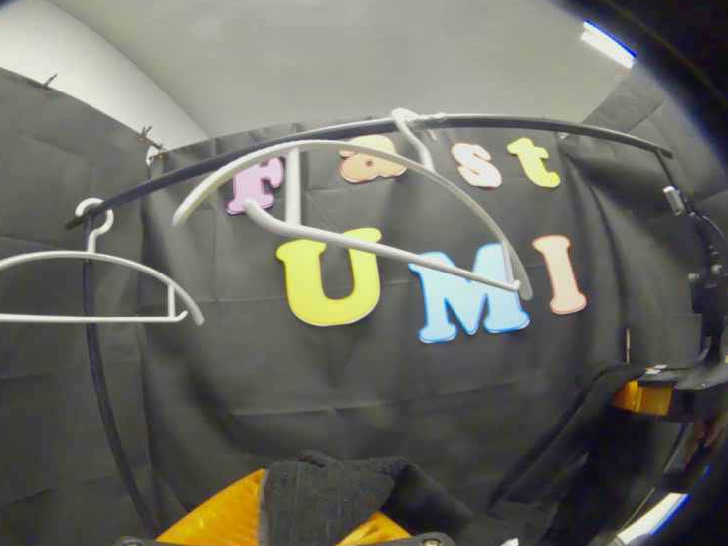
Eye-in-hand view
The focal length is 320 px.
Can you see whether the thin black rail located at (340, 132) or the surface at (406, 331) is farther from the camera? Return JSON.
Answer:
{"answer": "surface at (406, 331)"}
the depth at the surface at (185, 226) (centimeters)? Return JSON.
Answer:
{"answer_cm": 97.1}
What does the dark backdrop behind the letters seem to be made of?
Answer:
It seems to be made of black fabric.
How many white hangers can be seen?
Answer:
Two hangers.
Let me know whether the surface at (51, 450) is farther from the camera than 16 cm. Return JSON.
Answer:
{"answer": true}
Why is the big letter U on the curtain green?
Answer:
The big letter U is actually yellow, not green.
